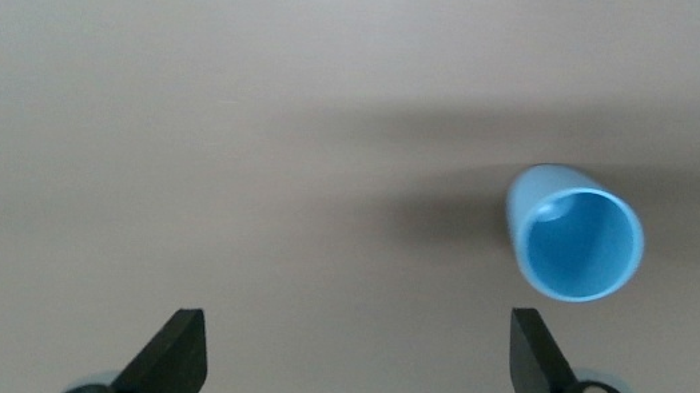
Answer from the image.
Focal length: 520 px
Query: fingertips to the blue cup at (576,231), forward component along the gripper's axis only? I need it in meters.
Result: About 0.233 meters.
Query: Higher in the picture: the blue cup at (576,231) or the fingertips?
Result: The blue cup at (576,231).
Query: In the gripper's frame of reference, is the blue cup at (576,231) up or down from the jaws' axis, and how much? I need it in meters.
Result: Down 0.042 meters.
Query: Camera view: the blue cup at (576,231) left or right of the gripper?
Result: Right.
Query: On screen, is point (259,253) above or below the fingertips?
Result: Above.
